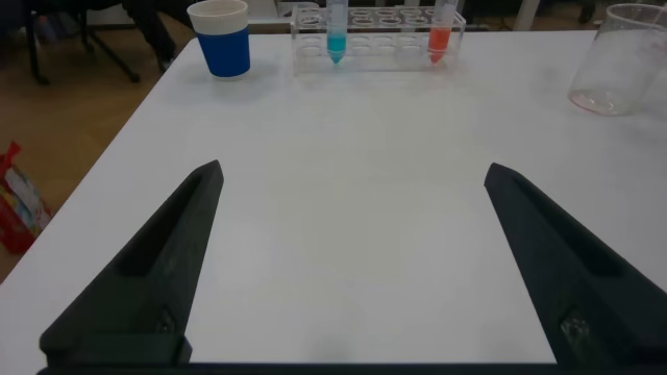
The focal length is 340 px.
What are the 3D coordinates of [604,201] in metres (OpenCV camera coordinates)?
(0.258, 0.014, 0.310)

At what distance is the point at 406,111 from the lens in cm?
42.4

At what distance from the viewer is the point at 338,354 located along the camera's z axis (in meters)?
0.22

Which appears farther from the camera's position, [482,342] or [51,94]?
[51,94]

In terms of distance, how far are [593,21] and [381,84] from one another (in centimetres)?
334.9

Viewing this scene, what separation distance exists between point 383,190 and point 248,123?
188 millimetres

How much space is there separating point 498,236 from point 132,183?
0.34 meters

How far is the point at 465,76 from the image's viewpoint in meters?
0.49

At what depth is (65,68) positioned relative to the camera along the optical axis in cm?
223.1

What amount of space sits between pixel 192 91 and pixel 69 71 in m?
2.38

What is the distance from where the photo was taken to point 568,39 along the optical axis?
0.60 meters

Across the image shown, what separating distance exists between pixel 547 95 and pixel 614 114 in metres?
0.08

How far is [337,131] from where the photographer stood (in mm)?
393

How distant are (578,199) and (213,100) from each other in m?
0.43

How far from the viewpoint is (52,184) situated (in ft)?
4.62

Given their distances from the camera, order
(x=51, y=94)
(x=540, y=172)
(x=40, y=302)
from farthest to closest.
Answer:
(x=51, y=94) → (x=540, y=172) → (x=40, y=302)

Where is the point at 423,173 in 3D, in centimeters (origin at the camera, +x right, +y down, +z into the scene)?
(9.7, -1.3, 34.0)

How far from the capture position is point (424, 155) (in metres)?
0.36

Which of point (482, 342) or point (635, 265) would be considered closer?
point (482, 342)

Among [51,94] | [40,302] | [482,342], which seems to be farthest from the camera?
[51,94]

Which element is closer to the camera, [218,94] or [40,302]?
[40,302]

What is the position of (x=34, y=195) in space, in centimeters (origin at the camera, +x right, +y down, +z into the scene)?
(-100.0, 3.0, 113.6)

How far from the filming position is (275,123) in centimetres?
40.7
